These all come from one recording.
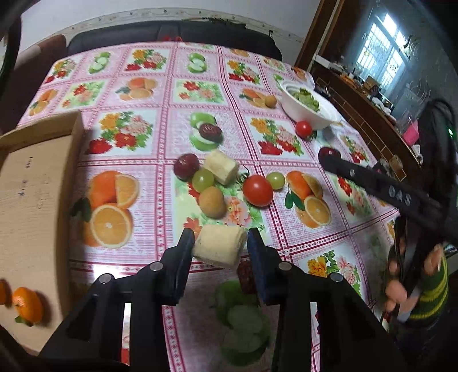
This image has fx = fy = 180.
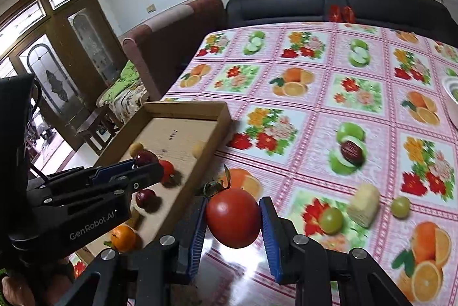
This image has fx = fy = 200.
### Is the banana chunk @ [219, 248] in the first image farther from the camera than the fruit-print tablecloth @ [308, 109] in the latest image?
no

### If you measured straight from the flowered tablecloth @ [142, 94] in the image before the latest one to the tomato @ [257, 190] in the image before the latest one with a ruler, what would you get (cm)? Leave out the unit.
26.2

